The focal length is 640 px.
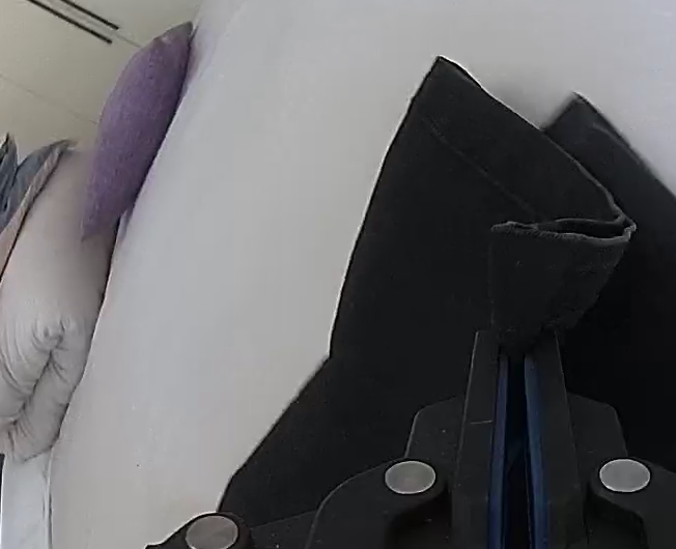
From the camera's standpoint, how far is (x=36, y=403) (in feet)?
3.430

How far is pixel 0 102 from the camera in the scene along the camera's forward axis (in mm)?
2239

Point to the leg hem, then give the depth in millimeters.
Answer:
[558,273], 109 millimeters

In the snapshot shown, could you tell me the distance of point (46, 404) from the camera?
1.051 metres

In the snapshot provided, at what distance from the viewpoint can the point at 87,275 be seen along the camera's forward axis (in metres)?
1.122

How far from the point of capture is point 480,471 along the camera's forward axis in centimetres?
8.5

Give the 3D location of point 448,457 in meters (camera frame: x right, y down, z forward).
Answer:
(0.015, 0.026, 0.091)

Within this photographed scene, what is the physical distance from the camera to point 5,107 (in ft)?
7.393

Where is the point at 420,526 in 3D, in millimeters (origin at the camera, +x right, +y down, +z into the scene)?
(9, 32, 79)

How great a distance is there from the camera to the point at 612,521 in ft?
0.238

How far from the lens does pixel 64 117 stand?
2.341 meters
